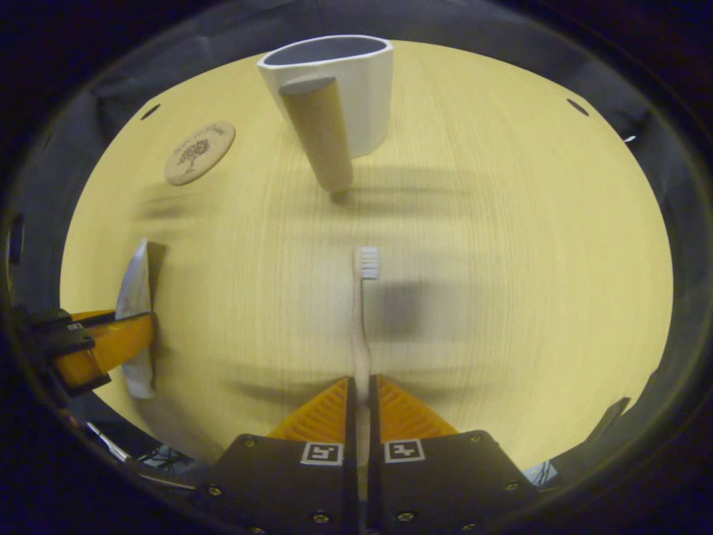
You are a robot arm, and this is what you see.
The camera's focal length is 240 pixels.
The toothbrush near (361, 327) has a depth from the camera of 0.143 metres.
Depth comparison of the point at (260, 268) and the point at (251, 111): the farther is the point at (251, 111).
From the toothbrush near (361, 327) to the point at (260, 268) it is 0.080 metres.
